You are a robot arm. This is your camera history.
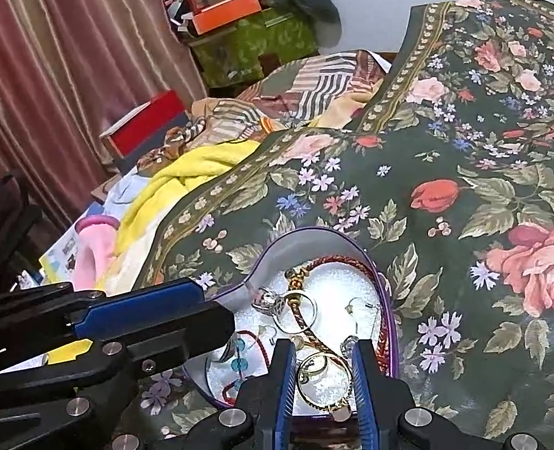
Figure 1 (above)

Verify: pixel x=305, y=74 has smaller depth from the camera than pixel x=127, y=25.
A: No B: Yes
B: Yes
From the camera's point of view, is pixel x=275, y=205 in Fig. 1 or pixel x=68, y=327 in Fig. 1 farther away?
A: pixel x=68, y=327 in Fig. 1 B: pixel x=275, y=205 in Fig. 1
B: pixel x=275, y=205 in Fig. 1
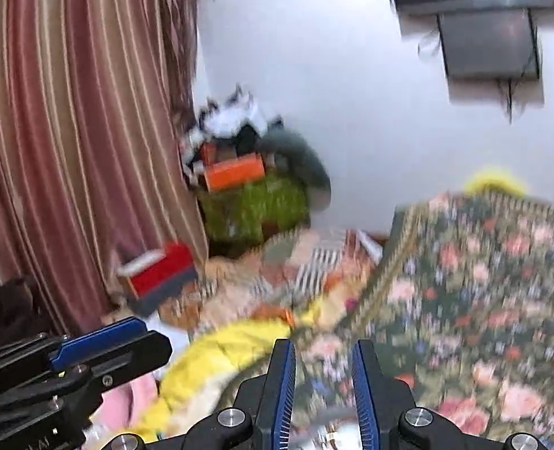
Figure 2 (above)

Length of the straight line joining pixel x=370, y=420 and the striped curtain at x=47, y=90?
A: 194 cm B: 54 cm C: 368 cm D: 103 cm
A: 194 cm
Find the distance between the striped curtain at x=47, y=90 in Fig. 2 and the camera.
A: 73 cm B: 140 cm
B: 140 cm
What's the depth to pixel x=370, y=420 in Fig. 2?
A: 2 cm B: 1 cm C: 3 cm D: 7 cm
D: 7 cm
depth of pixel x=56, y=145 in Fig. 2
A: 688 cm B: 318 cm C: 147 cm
C: 147 cm
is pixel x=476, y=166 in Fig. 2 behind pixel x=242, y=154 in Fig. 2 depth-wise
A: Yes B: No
B: No
